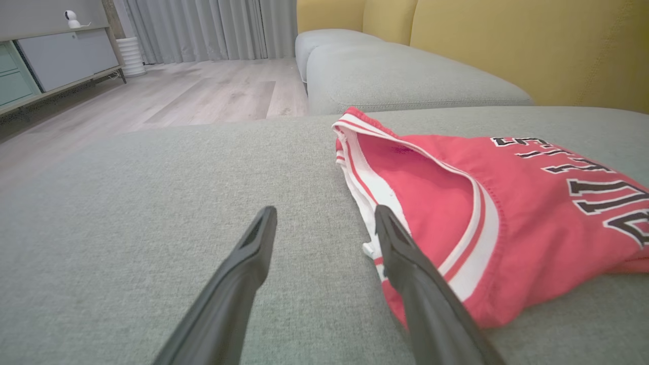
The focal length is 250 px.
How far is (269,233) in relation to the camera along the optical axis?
0.093m

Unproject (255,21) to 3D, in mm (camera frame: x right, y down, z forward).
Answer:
(-844, -2126, 2999)

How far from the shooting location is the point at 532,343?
12.6 cm

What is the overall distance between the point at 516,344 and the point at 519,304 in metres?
0.024

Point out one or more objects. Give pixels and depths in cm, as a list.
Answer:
- low cabinet (51, 61): 154.0 cm
- yellow backrest (507, 46): 75.6 cm

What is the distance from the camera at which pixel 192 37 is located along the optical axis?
3030mm

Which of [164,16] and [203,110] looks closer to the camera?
[203,110]

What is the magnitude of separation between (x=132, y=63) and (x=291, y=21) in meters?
1.851

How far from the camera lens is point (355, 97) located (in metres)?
0.594

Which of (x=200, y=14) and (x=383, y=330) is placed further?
(x=200, y=14)

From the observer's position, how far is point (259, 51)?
3.187 m

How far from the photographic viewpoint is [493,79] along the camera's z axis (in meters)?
0.673

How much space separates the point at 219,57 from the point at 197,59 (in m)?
0.279

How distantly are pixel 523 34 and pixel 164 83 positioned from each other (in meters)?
2.627

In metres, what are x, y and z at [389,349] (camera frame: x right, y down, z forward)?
(0.034, 0.081, 0.127)

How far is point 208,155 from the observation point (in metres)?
0.284

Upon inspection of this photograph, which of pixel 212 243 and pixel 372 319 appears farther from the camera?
pixel 212 243

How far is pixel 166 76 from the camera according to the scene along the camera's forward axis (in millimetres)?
2492
